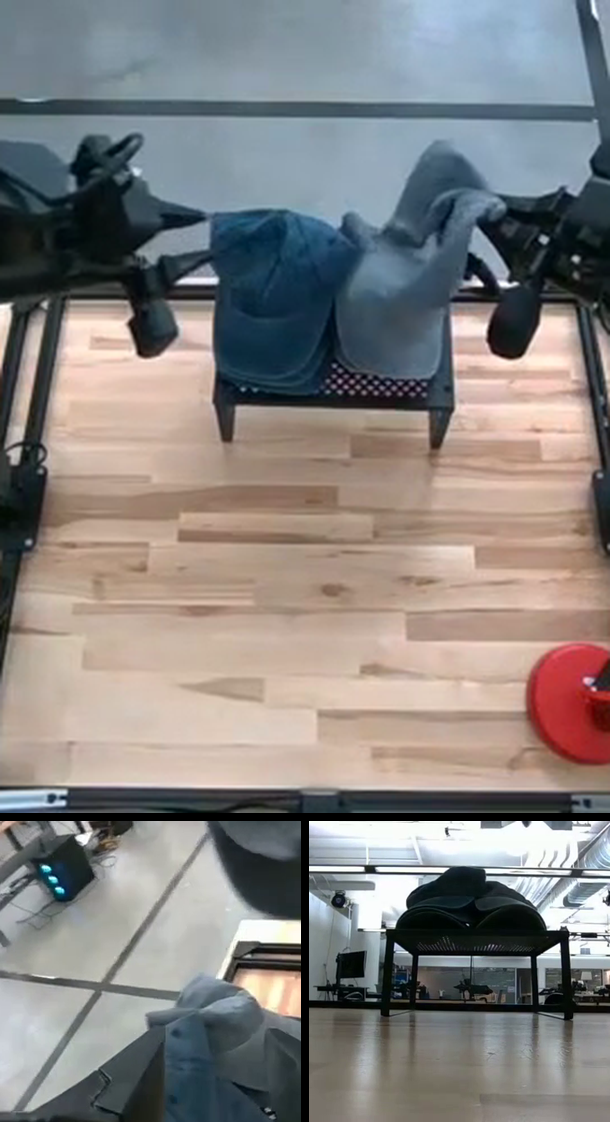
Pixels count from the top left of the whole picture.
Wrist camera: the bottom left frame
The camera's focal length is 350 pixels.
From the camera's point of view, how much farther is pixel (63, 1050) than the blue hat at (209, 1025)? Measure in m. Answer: 1.72m
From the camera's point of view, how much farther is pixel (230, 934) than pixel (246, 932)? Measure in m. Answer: 1.37m
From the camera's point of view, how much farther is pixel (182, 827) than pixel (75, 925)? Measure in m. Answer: 0.81m
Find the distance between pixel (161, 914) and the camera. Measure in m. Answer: 2.83m
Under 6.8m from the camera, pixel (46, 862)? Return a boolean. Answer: true
